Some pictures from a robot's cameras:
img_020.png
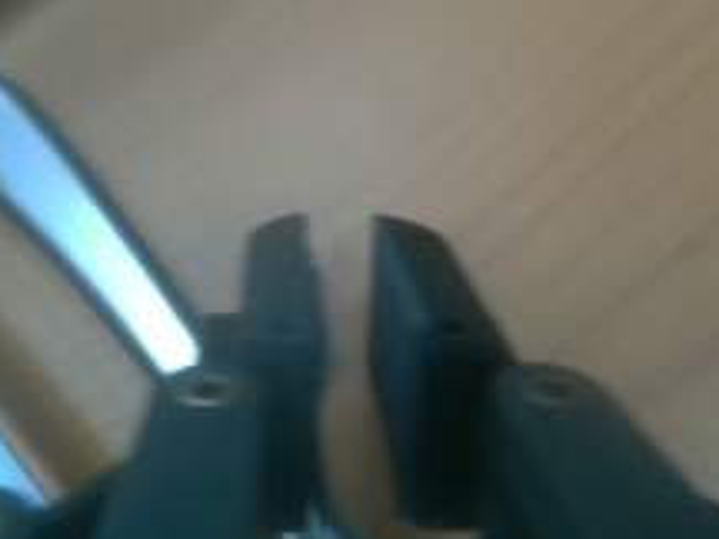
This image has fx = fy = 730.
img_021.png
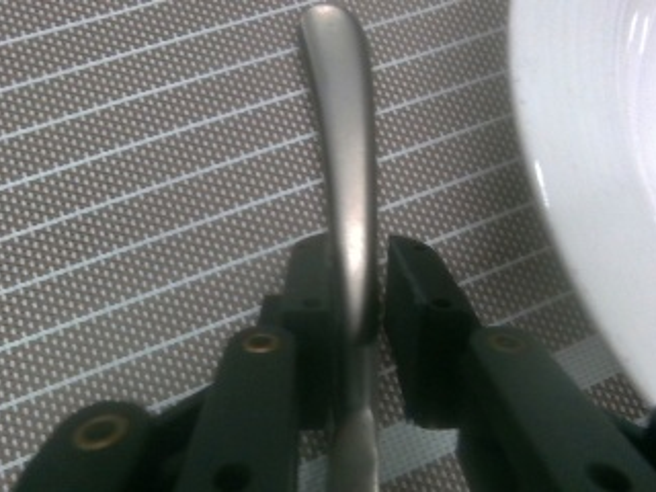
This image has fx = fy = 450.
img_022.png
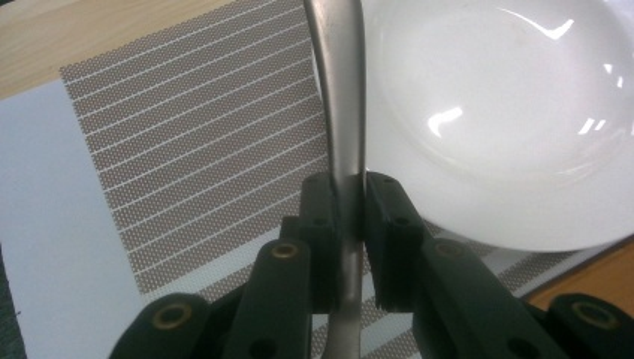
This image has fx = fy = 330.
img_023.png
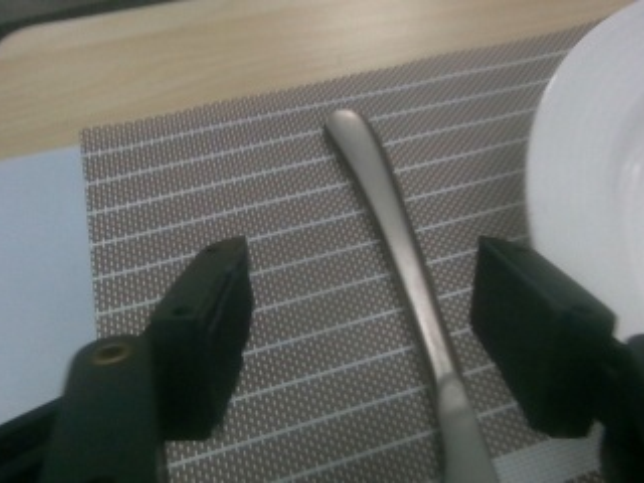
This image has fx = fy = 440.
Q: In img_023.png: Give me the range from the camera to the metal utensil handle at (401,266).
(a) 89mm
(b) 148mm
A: b
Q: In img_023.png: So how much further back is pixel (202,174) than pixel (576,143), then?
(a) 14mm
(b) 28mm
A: b
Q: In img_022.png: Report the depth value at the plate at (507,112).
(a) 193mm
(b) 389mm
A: a
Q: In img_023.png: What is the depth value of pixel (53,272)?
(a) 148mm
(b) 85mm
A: a
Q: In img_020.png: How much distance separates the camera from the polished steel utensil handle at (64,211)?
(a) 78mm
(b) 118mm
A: b
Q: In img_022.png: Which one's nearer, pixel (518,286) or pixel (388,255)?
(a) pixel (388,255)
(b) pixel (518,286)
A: a
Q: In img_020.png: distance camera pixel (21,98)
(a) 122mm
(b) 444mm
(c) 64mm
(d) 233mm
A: a
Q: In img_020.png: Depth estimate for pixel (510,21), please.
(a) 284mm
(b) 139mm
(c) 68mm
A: b
